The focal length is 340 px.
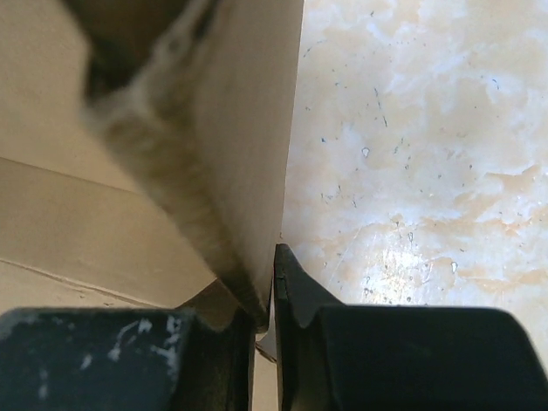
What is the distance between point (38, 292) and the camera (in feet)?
0.682

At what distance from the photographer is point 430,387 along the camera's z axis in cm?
3.0

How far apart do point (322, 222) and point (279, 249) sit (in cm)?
7.7

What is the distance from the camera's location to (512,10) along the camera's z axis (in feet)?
0.645

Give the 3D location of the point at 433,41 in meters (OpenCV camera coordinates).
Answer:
(0.094, -0.097, 0.202)

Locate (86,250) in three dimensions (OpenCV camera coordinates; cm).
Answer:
(-11.2, 2.7, 20.3)

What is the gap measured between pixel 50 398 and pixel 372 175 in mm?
195

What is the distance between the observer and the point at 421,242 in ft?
0.656

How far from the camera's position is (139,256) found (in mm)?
202

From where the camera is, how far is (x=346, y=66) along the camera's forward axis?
20.8 cm

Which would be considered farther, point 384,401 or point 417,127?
point 417,127

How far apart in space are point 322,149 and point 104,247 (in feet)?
0.472

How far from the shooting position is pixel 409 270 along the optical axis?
0.657 ft

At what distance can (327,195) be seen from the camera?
0.208 m

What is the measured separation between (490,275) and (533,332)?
0.127 ft

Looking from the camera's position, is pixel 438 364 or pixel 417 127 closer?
pixel 438 364

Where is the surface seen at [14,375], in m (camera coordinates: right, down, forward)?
(-0.023, 0.015, 0.030)

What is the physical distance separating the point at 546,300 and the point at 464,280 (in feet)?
0.147

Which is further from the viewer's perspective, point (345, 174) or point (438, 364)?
point (345, 174)

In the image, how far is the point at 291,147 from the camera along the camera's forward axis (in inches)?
8.27

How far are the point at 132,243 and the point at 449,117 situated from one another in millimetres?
202
